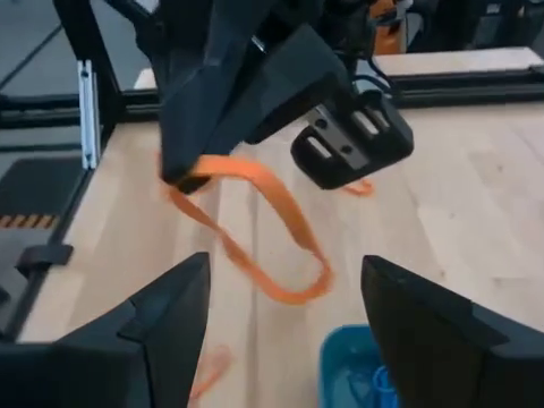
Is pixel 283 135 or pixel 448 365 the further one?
pixel 283 135

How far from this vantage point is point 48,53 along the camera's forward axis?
268.7 cm

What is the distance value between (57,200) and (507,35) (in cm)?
231.2

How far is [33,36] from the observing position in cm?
285.5

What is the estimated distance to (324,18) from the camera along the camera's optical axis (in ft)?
0.53

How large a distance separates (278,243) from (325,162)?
0.716 feet

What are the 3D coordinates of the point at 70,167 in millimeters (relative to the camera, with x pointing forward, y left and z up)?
(1794, 1014, 185)

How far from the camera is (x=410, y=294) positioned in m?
0.08

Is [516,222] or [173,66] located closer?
[173,66]

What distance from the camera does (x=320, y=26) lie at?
0.16 m

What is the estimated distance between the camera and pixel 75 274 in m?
0.39

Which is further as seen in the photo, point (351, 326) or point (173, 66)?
point (351, 326)

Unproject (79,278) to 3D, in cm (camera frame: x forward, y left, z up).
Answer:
(38.7, 20.9, -8.1)

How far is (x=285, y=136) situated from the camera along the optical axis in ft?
1.80

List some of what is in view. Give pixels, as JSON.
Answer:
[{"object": "thin orange rubber band", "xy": [263, 232]}]

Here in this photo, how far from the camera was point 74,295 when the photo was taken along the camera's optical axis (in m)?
0.37

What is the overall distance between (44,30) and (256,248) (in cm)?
348.4

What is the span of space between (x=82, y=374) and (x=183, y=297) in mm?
38
